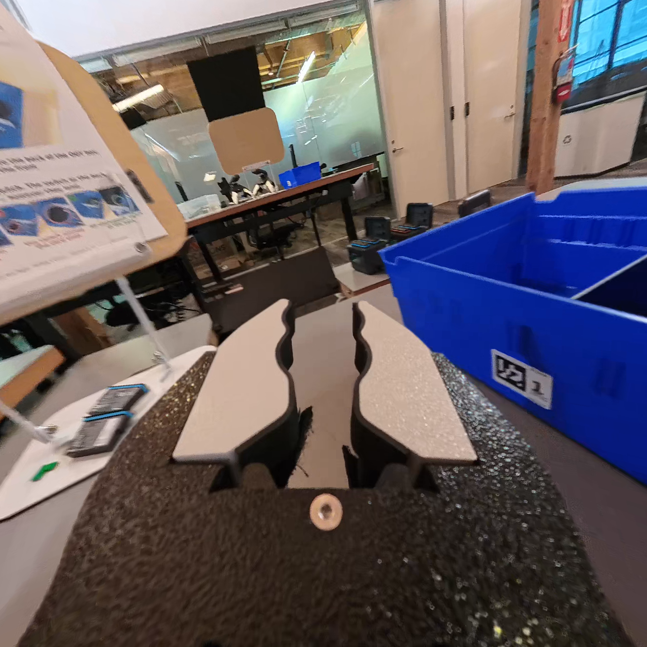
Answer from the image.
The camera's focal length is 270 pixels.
Is it the spot at pixel column 430, row 400 or the spot at pixel column 282, row 12 that's farther from the camera?
1. the spot at pixel column 282, row 12 2. the spot at pixel column 430, row 400
1
Is it the spot at pixel column 389, row 26 or the spot at pixel column 114, row 116 that's farther from the camera?
1. the spot at pixel column 114, row 116 2. the spot at pixel column 389, row 26
2
Is it the spot at pixel column 494, row 105 or the spot at pixel column 74, row 113 that's farther from the camera?
1. the spot at pixel column 494, row 105 2. the spot at pixel column 74, row 113
1
Quick one: depth of the spot at pixel column 515, row 93?
1. 3.88 metres 2. 5.45 metres
1
Taking depth into account, what's the distance between the spot at pixel column 515, row 93 and the spot at pixel column 494, row 105?
1. 0.36 metres 2. 0.20 metres
1
